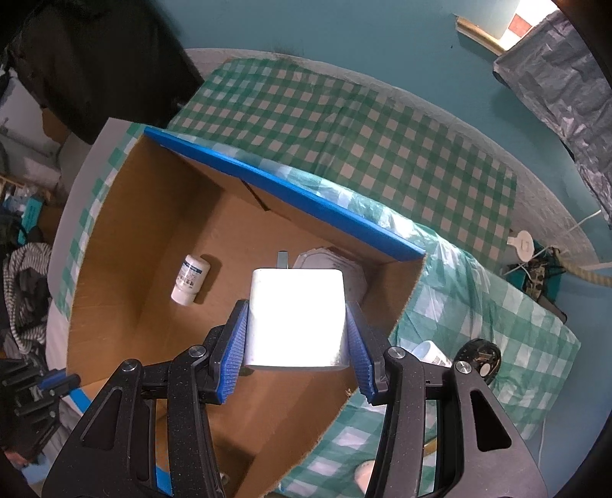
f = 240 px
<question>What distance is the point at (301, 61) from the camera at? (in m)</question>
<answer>0.615 meters</answer>
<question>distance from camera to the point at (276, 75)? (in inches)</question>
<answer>25.7 inches</answer>
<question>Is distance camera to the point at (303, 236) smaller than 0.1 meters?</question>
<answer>no</answer>
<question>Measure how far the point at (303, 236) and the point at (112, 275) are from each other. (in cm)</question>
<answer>20.0 centimeters</answer>
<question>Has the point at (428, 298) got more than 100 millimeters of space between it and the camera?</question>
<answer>yes</answer>
